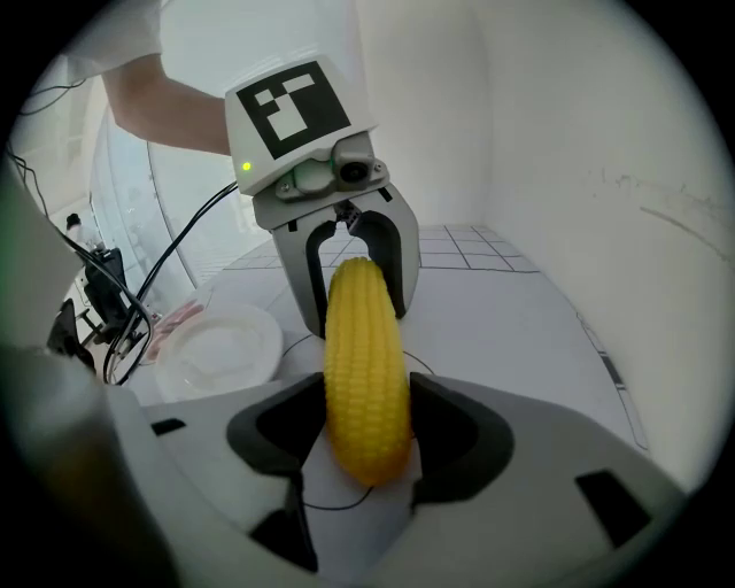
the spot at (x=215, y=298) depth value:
0.219 metres
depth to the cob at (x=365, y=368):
0.083 metres
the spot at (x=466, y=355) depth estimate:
0.117 metres
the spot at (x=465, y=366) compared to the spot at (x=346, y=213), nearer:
The spot at (x=465, y=366)
